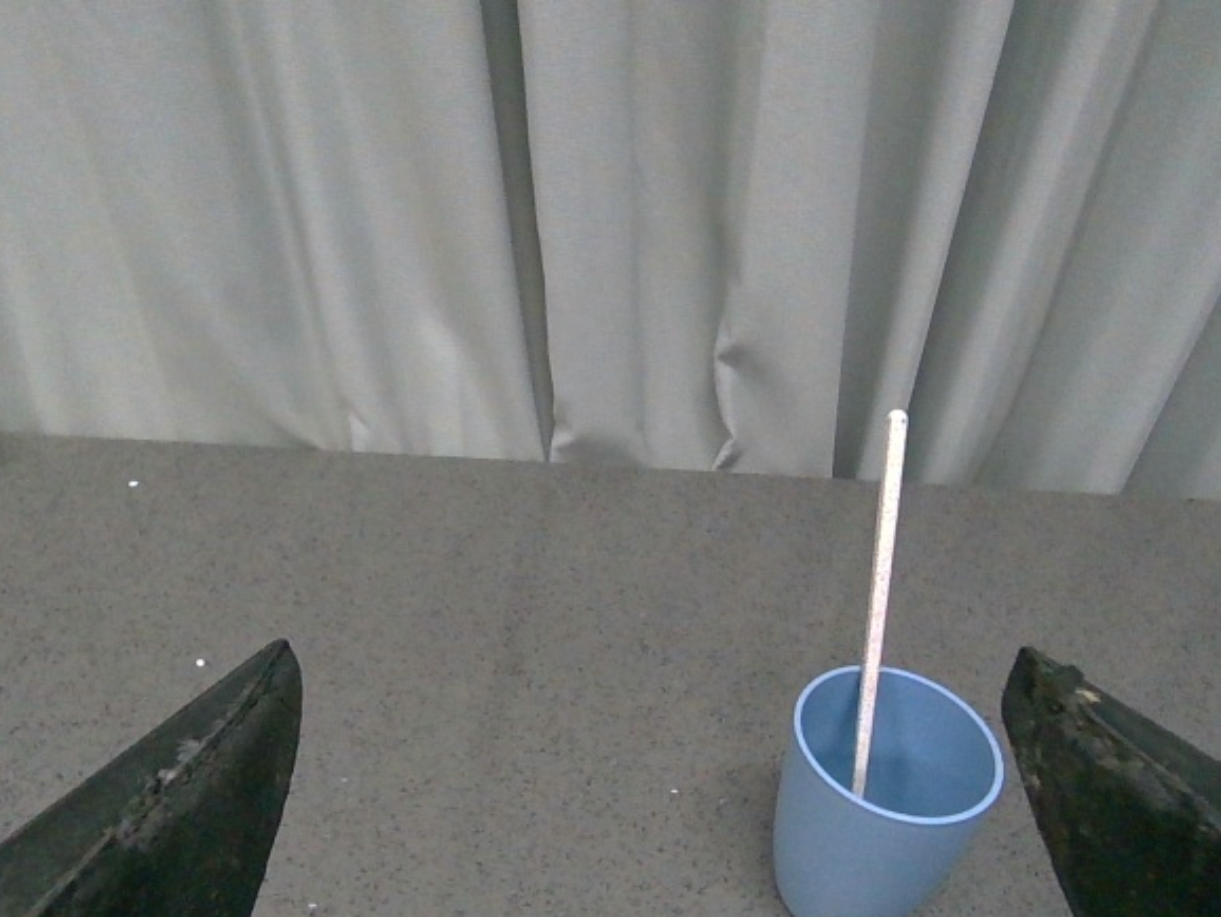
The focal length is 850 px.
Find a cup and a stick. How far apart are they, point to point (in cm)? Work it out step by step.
Cup: at (858, 865), depth ≈ 31.9 cm
Stick: at (892, 470), depth ≈ 31.1 cm
Difference across the image ≈ 15.0 cm
Depth difference = 31.9 − 31.1 = 0.8 cm
Total distance = √(difference across the image² + depth difference²) = √(15.0² + 0.8²) = 15.0 cm
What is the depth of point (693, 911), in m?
0.372
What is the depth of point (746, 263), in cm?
58.8
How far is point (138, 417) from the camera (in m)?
0.677
